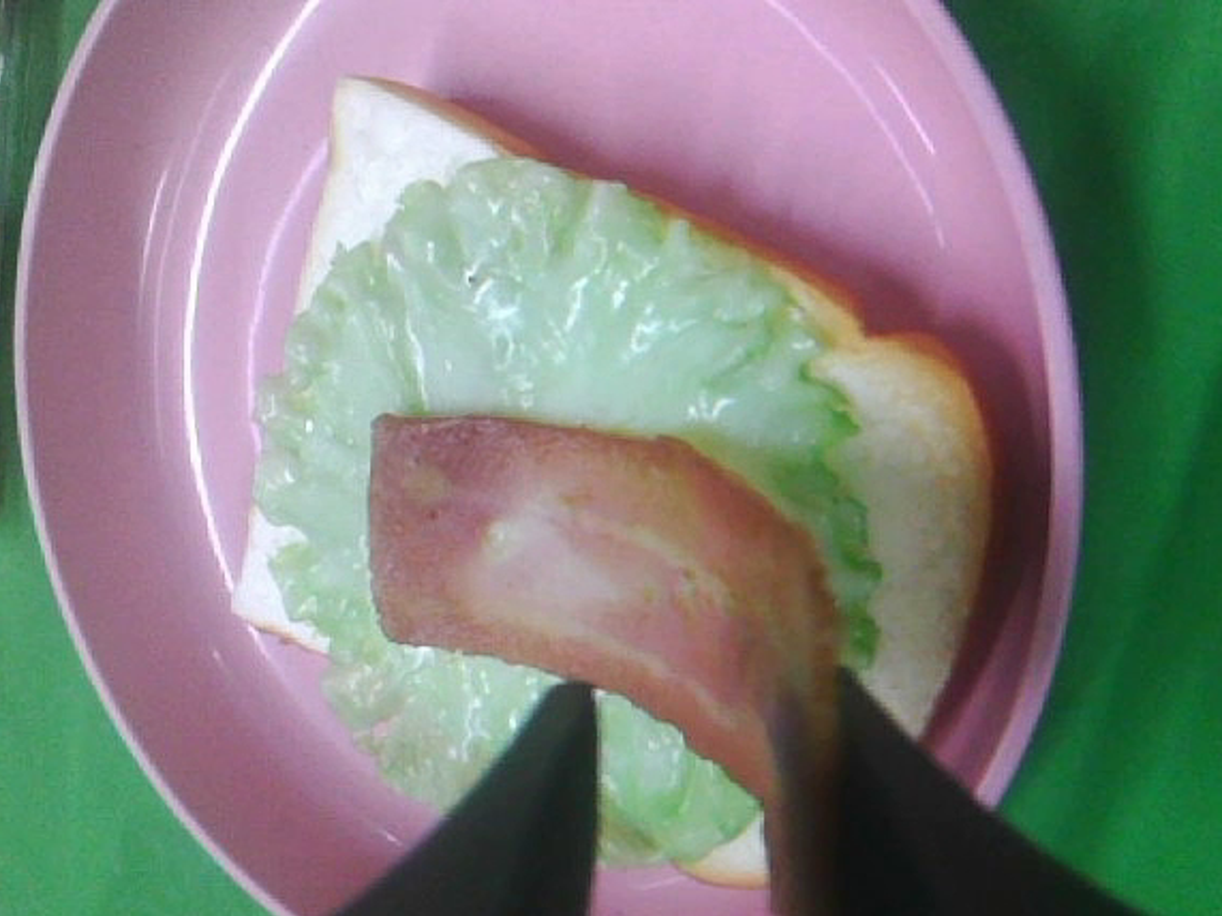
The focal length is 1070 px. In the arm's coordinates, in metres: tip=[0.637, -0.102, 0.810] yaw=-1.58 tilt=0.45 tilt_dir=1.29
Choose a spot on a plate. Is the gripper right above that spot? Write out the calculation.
Plate: at (837, 129)
Spot straight below the gripper: (836, 575)
Gap right in the image ≈ -0.004 m
Gap up in the image ≈ 0.071 m
Image right, in the arm's axes = (cos(yaw), sin(yaw)) = (cos(-1.58), sin(-1.58)) = (-0.009, -1.000)
Image up, in the arm's axes = (-sin(yaw), cos(yaw)) = (1.000, -0.009)
Move = gap right × image right + gap up × image up = -0.004 × (-0.009, -1.000) + 0.071 × (1.000, -0.009) = (0.071, 0.003) m
New position = tip + move = (0.637, -0.102) + (0.071, 0.003) = (0.708, -0.099) m
Distance to move = √(0.071² + 0.003²) = 0.071 m
Lined up (within 0.02 m)? 0.071 ≥ 0.02, so no
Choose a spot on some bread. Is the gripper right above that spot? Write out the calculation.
Bread: at (919, 465)
Spot straight below the gripper: (836, 575)
Gap right in the image ≈ 0.017 m
Gap up in the image ≈ 0.026 m
Image right, in the arm's axes = (cos(yaw), sin(yaw)) = (cos(-1.58), sin(-1.58)) = (-0.009, -1.000)
Image up, in the arm's axes = (-sin(yaw), cos(yaw)) = (1.000, -0.009)
Move = gap right × image right + gap up × image up = 0.017 × (-0.009, -1.000) + 0.026 × (1.000, -0.009) = (0.026, -0.017) m
New position = tip + move = (0.637, -0.102) + (0.026, -0.017) = (0.663, -0.119) m
Distance to move = √(0.026² + (-0.017)²) = 0.031 m
Lined up (within 0.02 m)? 0.031 ≥ 0.02, so no
